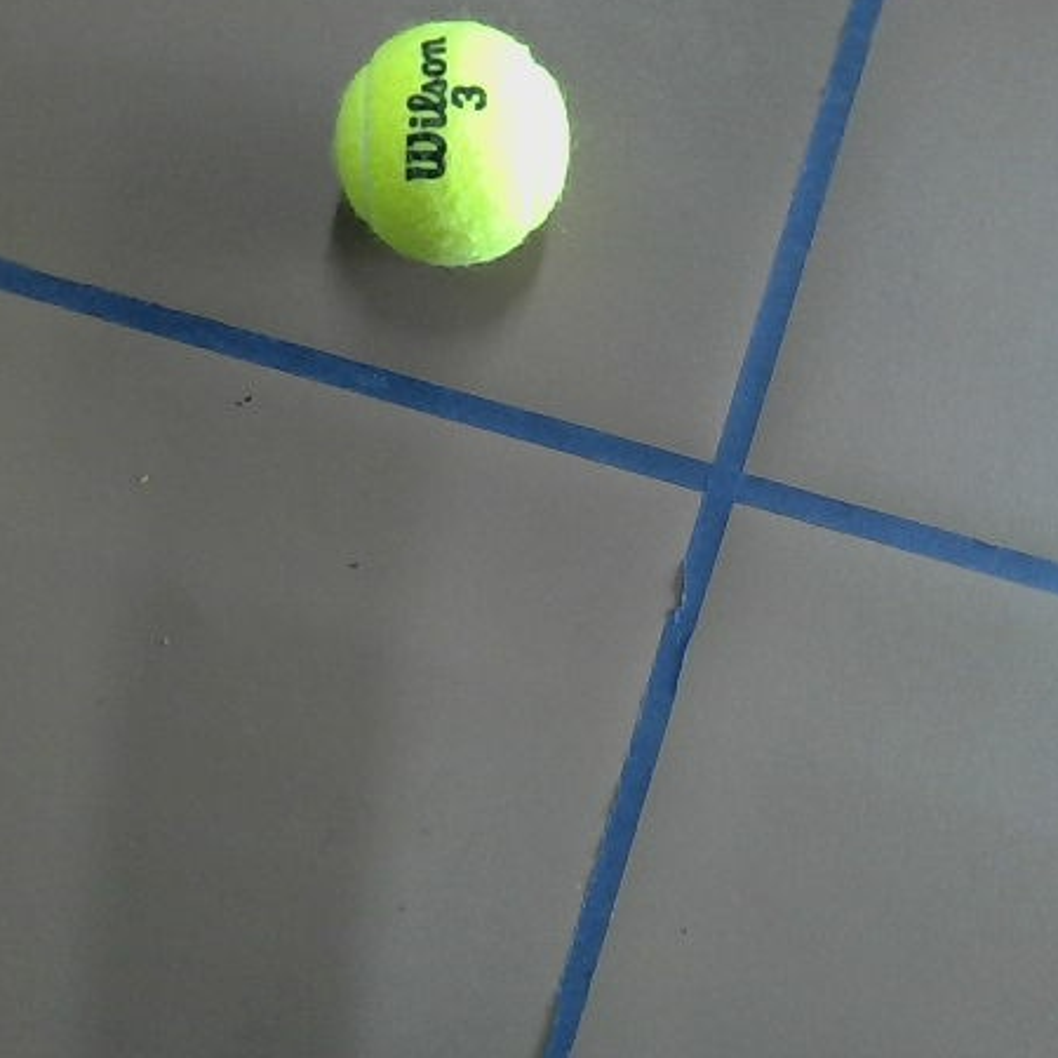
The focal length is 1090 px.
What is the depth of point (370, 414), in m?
0.358
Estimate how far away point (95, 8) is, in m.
0.355
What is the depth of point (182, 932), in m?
0.362
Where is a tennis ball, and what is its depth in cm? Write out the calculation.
Pixel: (450, 139)
Opposite edges: (451, 22), (451, 264)
Apparent span = 264 - 22 = 242 px
Physical span: about 6.5 cm
Distance = focal length * physical span / apparent span = 1090 * 6.5 / 242 = 29.3 cm
